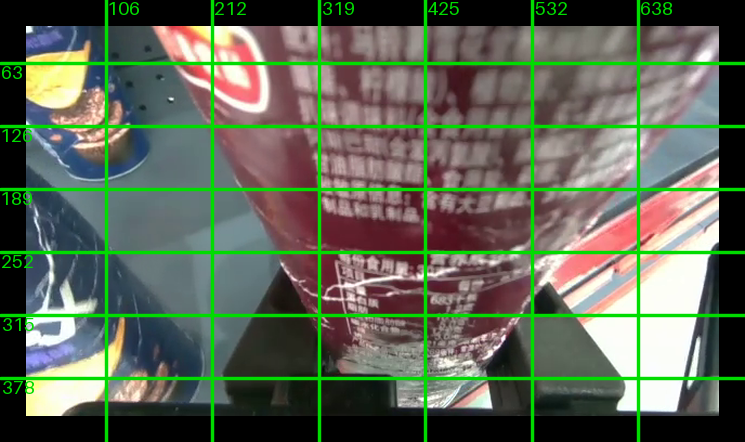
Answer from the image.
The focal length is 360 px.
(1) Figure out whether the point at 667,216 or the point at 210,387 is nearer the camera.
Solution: The point at 210,387.
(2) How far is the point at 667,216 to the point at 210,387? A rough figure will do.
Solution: 0.42 m.
